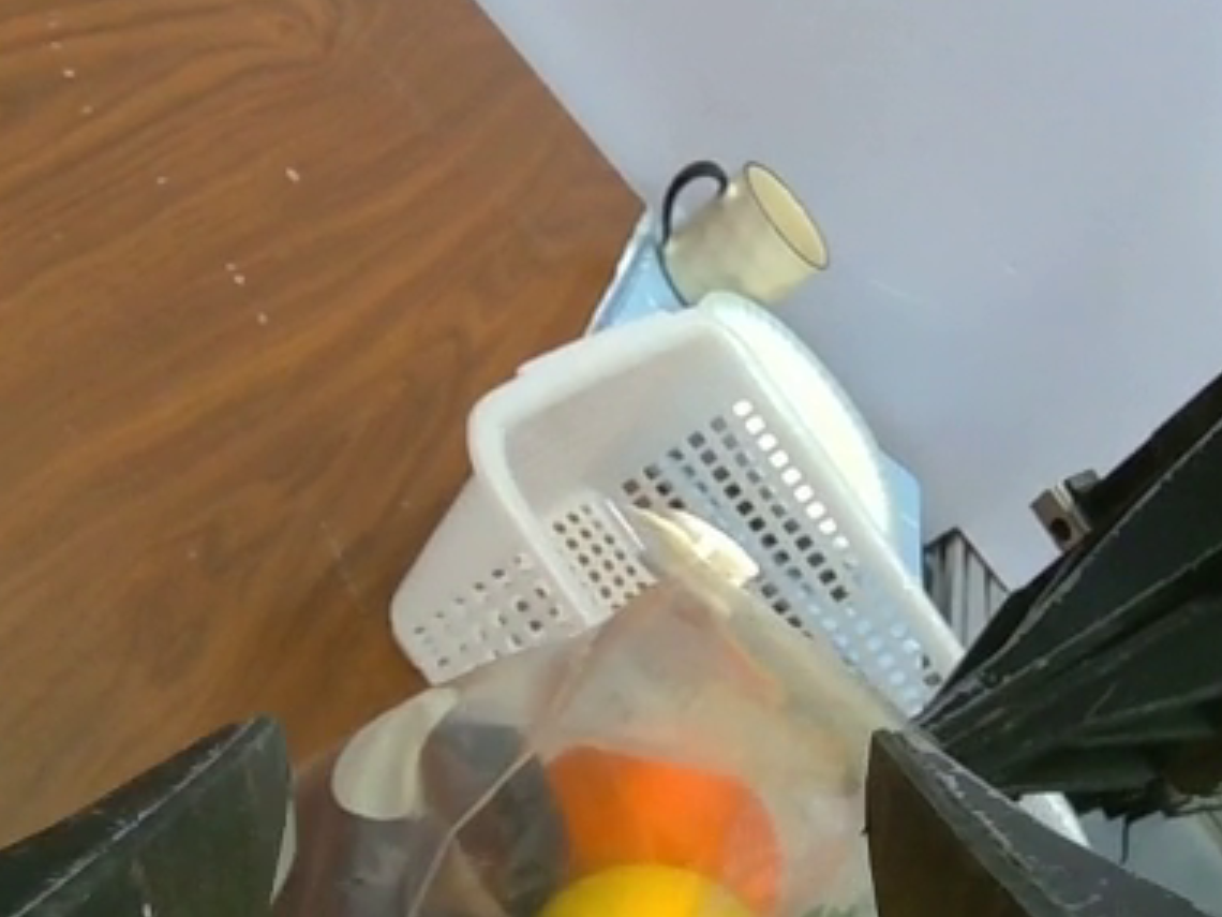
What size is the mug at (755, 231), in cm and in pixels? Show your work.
True size ~ 11.1 cm
Endpoints: (660, 231), (818, 231)
Size in pixels = 818 - 660 = 158 px
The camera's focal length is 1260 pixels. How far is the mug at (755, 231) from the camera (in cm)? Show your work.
Distance = focal length * true size / size in pixels = 1260 * 11.1 / 158 = 88.5 cm
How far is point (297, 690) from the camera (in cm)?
43.8
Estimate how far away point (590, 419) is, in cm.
54.5
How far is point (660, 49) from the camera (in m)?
0.93
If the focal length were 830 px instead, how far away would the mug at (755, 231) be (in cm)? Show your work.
Distance = focal length * true size / size in pixels = 830 * 11.1 / 158 = 58.3 cm
